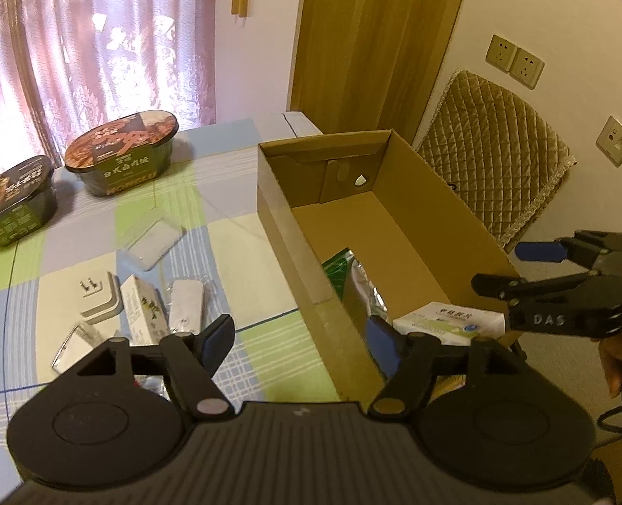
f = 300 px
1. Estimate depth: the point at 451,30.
0.639 meters.
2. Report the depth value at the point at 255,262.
0.401 meters.
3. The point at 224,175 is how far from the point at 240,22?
0.655 meters.
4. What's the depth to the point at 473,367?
0.074 meters.
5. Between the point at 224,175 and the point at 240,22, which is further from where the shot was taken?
The point at 240,22.
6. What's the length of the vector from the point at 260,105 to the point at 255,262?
0.603 meters.
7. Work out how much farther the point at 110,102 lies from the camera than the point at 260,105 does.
0.248 meters.
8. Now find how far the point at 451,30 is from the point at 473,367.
0.961 meters.
